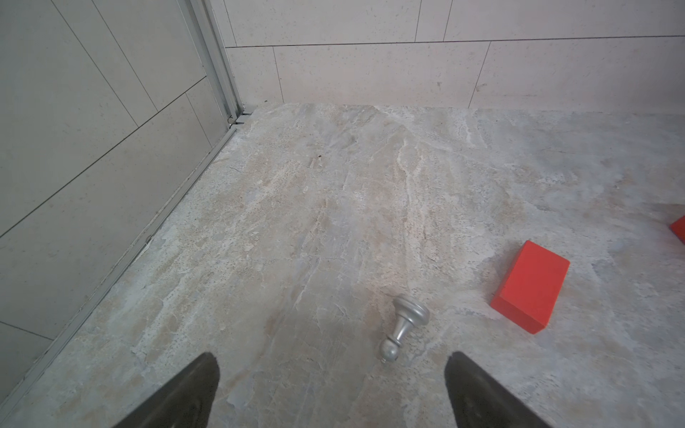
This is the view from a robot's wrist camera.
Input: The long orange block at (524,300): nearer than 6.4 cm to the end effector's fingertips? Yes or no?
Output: no
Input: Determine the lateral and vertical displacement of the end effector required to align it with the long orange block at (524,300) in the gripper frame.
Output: 12.3 cm right, 2.4 cm down
